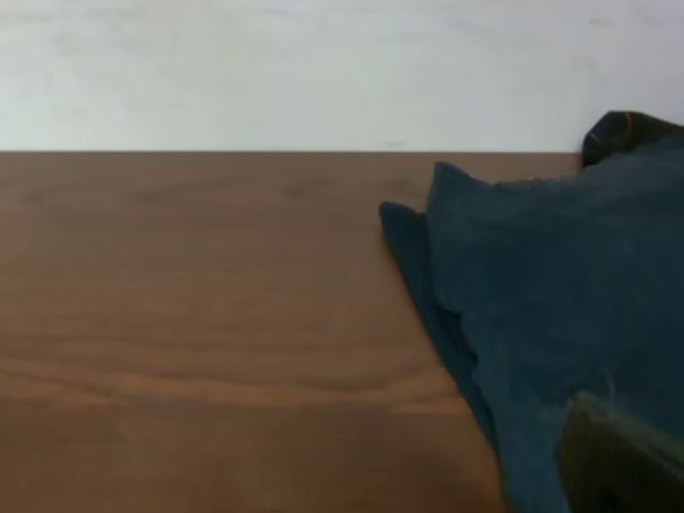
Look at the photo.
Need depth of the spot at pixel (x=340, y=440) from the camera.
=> 31.0cm
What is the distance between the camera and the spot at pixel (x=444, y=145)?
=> 61.8cm
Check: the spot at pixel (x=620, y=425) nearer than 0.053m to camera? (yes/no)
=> no
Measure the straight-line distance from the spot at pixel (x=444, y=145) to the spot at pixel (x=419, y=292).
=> 25.6cm
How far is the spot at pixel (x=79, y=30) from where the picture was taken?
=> 53.2cm
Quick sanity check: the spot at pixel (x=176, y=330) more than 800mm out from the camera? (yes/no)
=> no
